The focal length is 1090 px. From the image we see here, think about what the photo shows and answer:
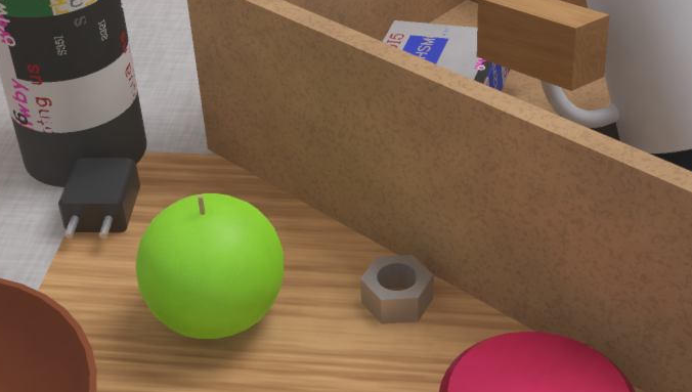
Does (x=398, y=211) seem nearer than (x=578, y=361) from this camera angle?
No

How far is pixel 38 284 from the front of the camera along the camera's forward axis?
58.3cm

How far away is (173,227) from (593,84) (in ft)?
1.062

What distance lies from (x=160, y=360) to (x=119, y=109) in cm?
16.9

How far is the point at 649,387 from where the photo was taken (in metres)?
0.506

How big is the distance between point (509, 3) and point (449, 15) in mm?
208

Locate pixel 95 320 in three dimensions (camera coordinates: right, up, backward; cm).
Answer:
(-12.8, -6.4, -55.9)

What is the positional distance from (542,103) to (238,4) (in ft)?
0.722

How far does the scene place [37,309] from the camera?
0.505 meters

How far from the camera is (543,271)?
0.517 metres

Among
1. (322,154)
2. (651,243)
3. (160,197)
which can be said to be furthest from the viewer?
(160,197)

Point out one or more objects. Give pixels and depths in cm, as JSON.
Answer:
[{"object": "mug", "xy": [667, 57], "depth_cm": 57.8}, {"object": "nut", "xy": [396, 301], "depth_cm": 54.0}, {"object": "plug", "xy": [99, 196], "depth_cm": 60.1}, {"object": "block", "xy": [543, 37], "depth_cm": 56.5}]

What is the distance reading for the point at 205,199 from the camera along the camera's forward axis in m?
0.529

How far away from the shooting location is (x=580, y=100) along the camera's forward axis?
2.281 feet

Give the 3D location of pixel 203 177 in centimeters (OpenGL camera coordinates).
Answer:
(-8.5, 1.1, -65.1)

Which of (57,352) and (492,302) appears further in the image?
(492,302)

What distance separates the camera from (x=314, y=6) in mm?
677

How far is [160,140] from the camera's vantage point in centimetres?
68.4
